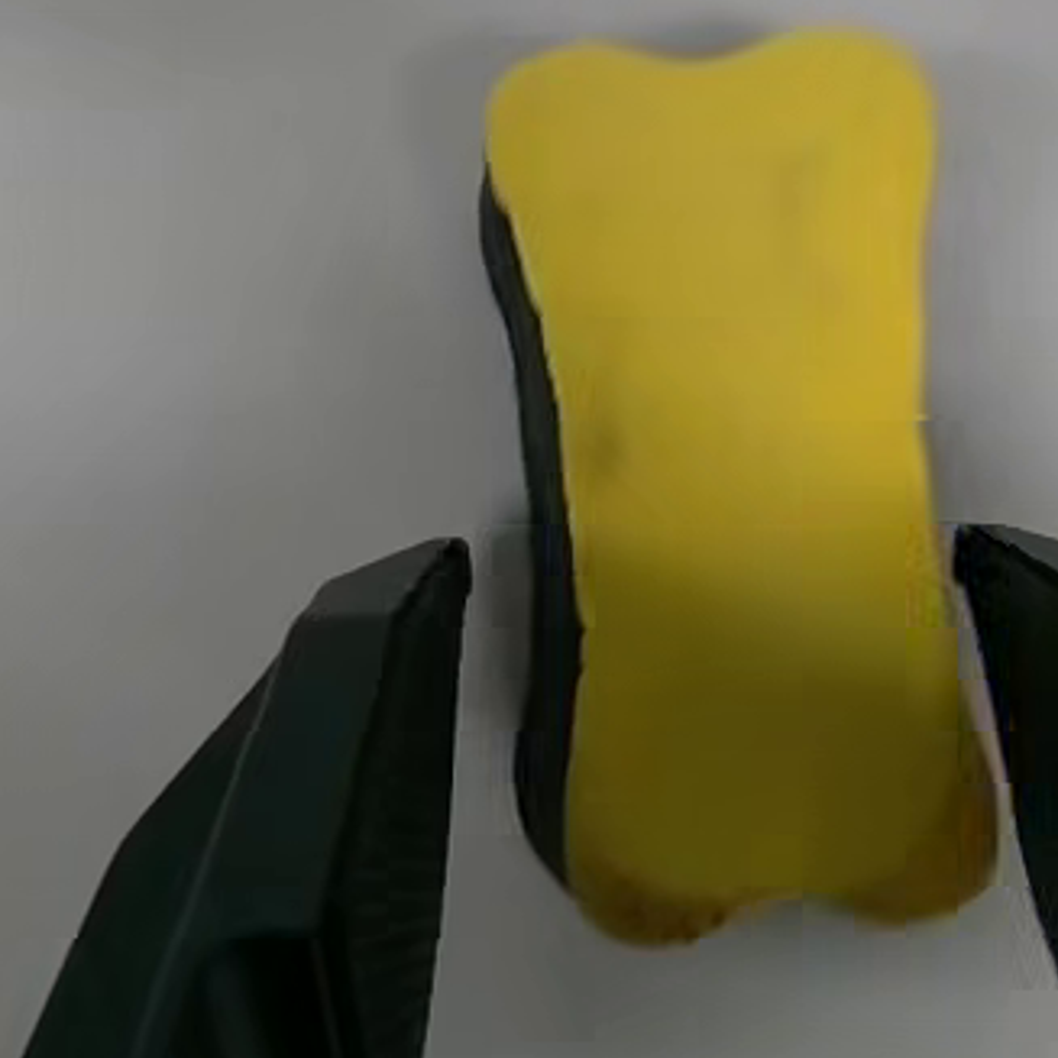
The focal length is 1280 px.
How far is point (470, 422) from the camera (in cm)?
11.7
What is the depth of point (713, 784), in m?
0.09
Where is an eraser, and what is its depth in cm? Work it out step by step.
Pixel: (745, 473)
Edges: (693, 59), (766, 906)
Apparent size = √((766 - 693)² + (906 - 59)²) = 850 px
True size ≈ 6.7 cm
Distance from the camera = focal length × true size / apparent size = 1280 × 6.7 / 850 = 10.1 cm
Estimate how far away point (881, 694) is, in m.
0.10
